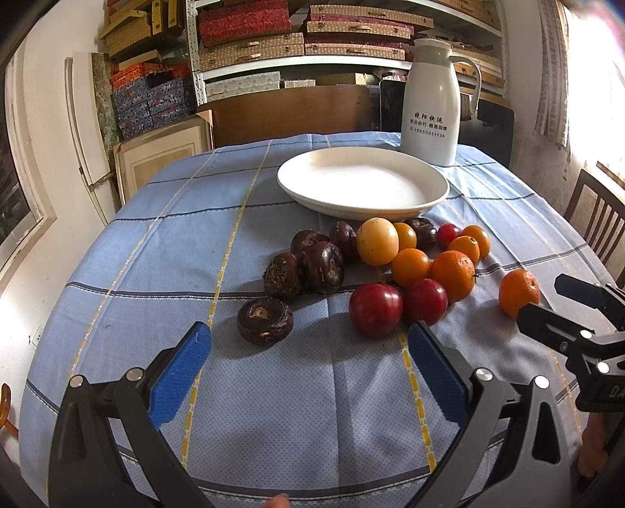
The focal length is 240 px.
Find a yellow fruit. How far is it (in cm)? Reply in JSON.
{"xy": [376, 237], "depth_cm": 20.0}
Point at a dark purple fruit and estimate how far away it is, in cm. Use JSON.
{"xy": [265, 320], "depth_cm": 16.9}
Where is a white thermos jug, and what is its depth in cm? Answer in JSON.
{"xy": [430, 120], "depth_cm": 39.4}
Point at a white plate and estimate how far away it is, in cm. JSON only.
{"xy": [346, 182], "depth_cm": 36.5}
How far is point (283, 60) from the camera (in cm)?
88.6
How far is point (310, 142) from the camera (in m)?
0.59
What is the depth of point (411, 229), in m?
0.23
